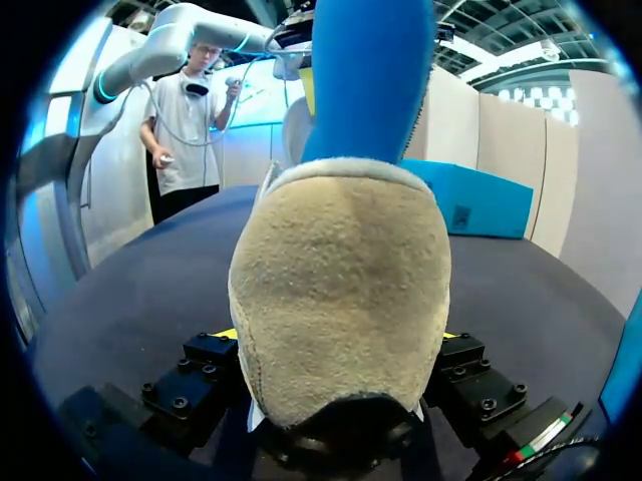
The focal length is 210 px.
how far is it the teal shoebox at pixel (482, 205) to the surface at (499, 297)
252 mm
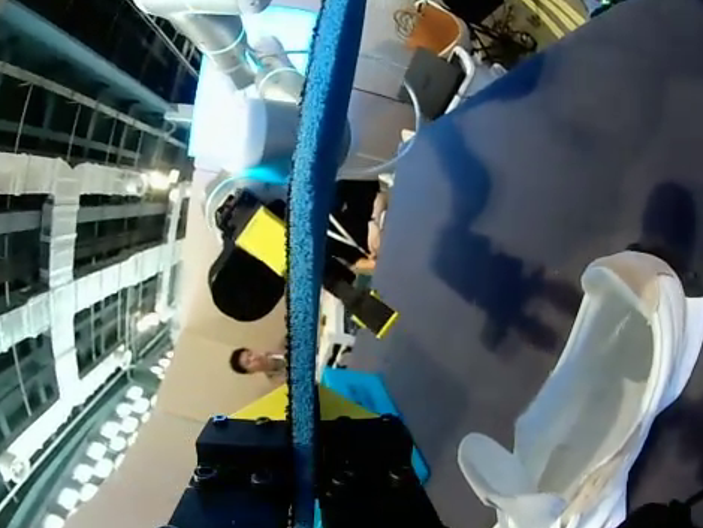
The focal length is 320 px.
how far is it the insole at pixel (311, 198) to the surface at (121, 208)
7286 mm
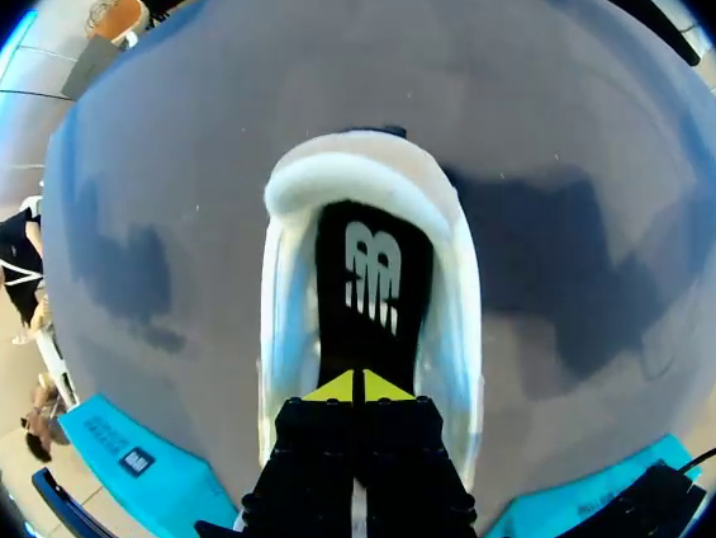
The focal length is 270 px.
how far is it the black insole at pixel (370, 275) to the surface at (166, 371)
277 mm
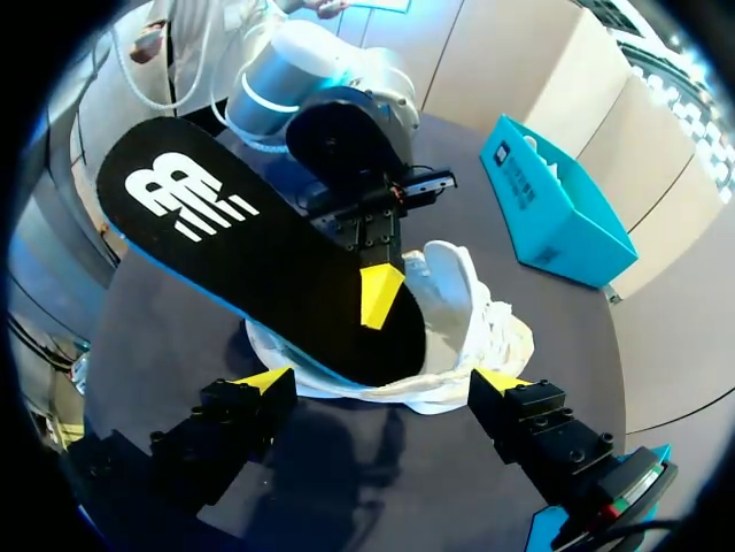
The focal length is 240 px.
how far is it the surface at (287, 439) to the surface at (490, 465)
224 mm
